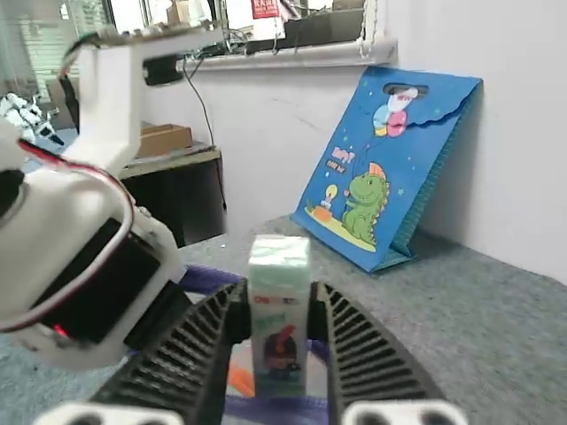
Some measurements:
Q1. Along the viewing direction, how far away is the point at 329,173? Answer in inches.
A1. Looking through the camera, the point at 329,173 is about 23.5 inches away.

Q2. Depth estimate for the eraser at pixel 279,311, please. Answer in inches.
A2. In camera coordinates, the eraser at pixel 279,311 has a depth of 4.6 inches.

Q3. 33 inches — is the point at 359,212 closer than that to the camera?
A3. Yes.

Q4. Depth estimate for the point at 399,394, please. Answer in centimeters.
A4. The point at 399,394 lies at roughly 8.0 centimeters from the camera.

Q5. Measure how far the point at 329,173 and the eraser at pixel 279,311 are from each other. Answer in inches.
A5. The Euclidean distance from the point at 329,173 to the eraser at pixel 279,311 measures 19.3 inches.

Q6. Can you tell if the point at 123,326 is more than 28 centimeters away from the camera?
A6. No.

